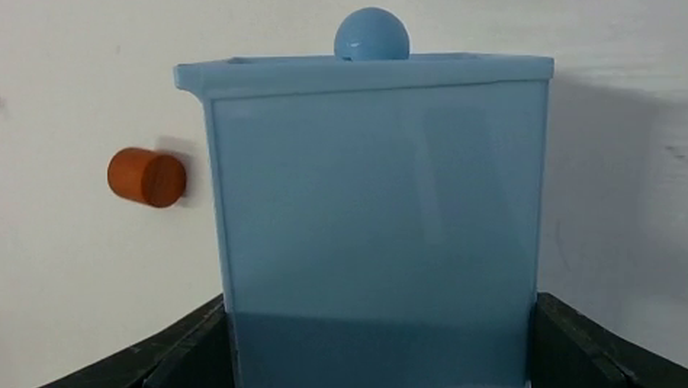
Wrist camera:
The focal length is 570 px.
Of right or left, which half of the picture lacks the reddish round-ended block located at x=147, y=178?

right

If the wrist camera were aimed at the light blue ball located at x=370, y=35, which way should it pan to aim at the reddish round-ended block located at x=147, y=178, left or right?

left

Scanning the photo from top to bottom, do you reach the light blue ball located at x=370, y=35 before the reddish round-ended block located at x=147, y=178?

yes

